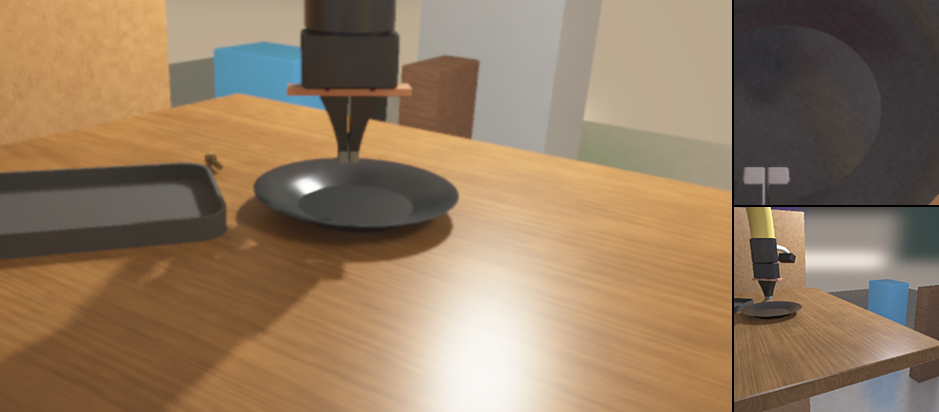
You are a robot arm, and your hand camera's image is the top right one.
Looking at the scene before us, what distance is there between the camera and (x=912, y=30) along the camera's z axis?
13.7 cm

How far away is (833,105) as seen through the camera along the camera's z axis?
15.6cm

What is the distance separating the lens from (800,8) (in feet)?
0.423

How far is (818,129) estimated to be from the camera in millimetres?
160
